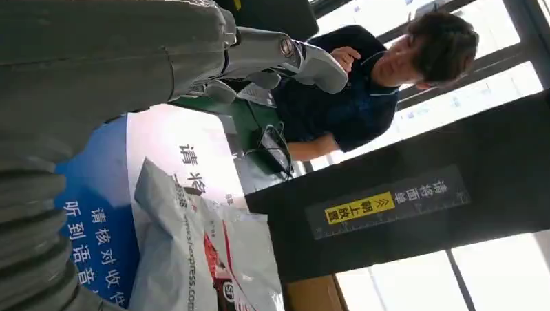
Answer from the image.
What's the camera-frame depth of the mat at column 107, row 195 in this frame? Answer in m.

0.26m, roughly.

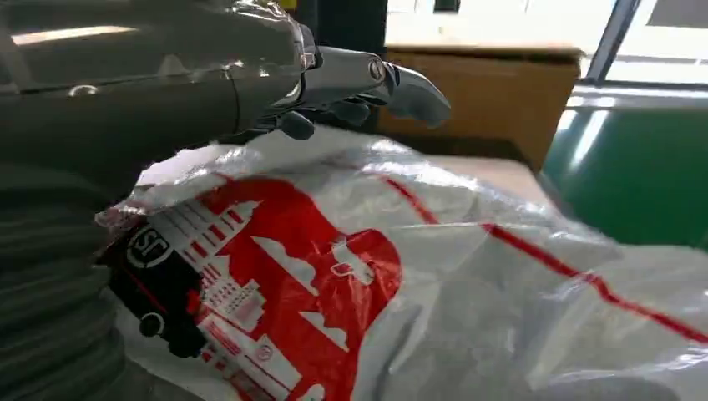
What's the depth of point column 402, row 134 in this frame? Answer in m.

0.38m, roughly.

